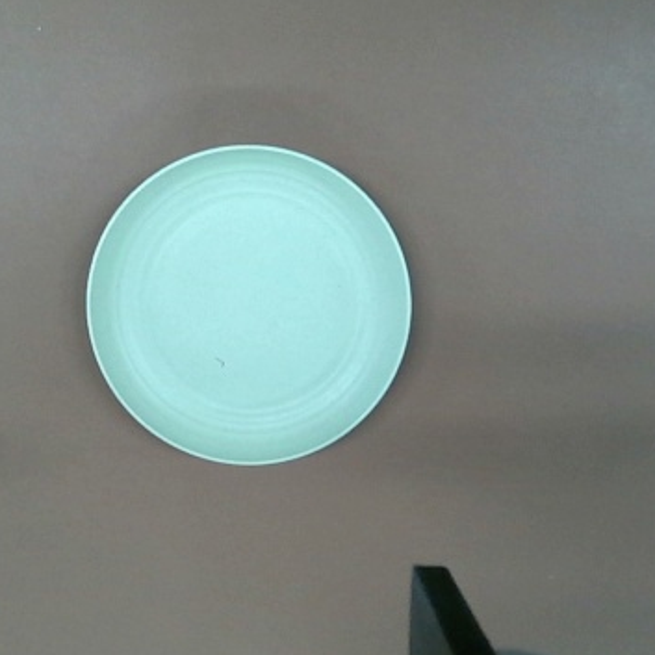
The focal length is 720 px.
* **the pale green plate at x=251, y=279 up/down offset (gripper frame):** Up: 1.9 in.
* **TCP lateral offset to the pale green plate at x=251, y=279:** Right: 0.5 in.
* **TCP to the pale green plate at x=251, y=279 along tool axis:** 14.1 in.
